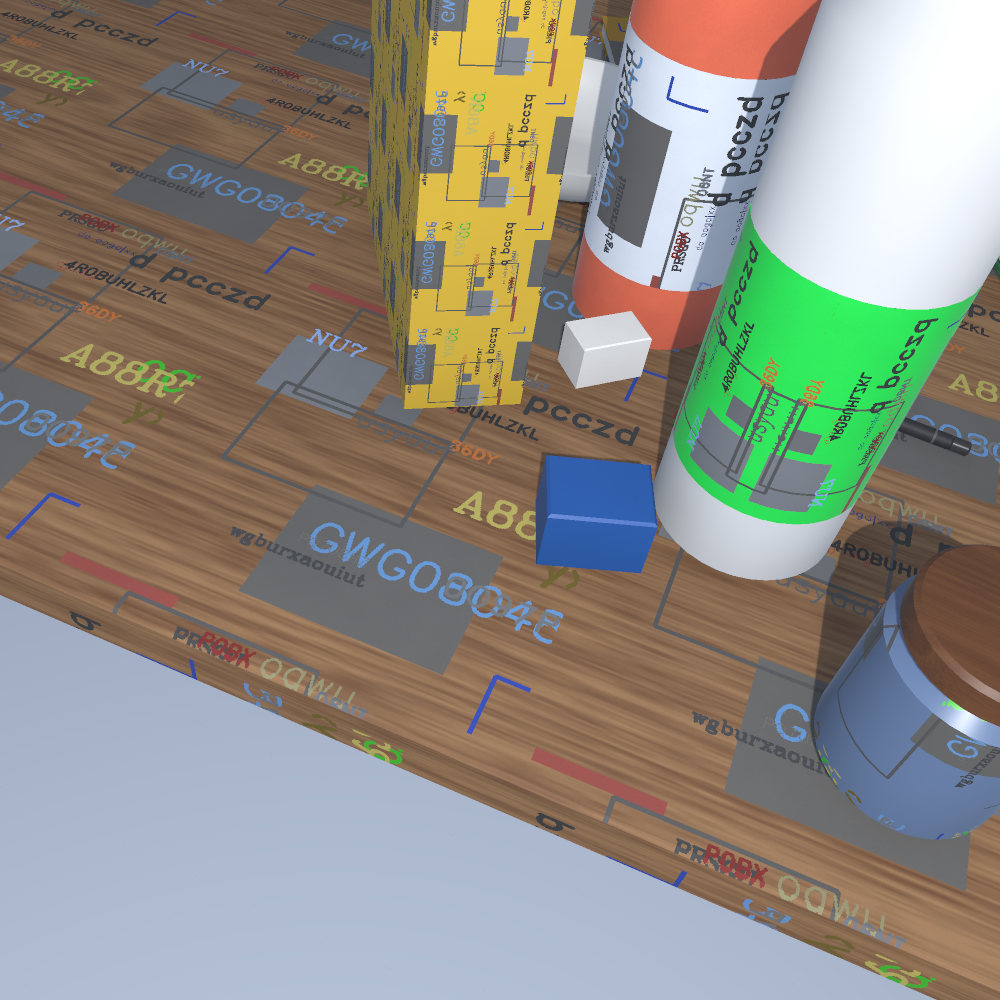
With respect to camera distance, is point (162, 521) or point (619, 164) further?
point (619, 164)

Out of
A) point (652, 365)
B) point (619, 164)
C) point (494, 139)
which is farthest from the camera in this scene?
point (652, 365)

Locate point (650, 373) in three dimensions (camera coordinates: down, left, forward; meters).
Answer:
(-0.068, -0.081, 0.548)

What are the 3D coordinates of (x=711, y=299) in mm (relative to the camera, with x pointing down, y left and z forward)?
(-107, -113, 546)

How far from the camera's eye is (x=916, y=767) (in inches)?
13.96

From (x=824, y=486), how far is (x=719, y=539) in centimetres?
5.5

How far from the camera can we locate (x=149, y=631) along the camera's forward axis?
16.23 inches

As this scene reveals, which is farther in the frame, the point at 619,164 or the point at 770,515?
the point at 619,164

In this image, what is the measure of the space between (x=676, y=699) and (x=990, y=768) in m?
0.12

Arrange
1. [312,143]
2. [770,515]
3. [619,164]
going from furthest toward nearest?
[312,143] → [619,164] → [770,515]

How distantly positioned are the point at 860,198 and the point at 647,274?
208 mm

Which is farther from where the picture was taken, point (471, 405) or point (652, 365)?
point (652, 365)

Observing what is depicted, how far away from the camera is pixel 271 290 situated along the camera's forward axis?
1.823 ft

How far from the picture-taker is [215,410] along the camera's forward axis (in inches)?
19.35

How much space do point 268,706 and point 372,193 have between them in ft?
1.02

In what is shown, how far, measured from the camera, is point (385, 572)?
0.44 metres

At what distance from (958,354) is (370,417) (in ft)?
1.13

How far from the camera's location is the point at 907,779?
0.36m

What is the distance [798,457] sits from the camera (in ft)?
1.32

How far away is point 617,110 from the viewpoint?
0.49 meters

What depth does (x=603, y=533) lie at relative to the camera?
1.427ft

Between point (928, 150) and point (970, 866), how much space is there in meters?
0.26

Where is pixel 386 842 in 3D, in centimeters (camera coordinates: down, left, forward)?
(39.1, 13.0, 116.6)
